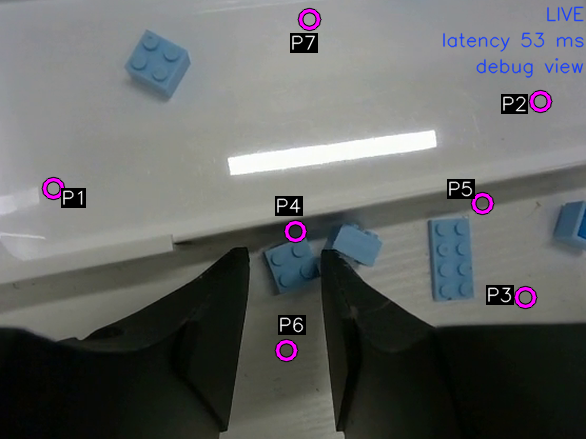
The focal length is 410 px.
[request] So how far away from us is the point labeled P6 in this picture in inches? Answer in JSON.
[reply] {"estimate_in": 6.0}
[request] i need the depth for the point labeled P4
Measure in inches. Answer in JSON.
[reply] {"estimate_in": 6.1}
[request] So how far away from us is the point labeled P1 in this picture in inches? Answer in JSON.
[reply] {"estimate_in": 5.7}
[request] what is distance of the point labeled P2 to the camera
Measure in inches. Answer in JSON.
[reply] {"estimate_in": 6.6}
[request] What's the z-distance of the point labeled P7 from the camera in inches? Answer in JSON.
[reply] {"estimate_in": 6.2}
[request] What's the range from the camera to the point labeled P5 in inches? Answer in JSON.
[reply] {"estimate_in": 6.4}
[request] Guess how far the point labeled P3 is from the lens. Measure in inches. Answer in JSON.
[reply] {"estimate_in": 6.4}
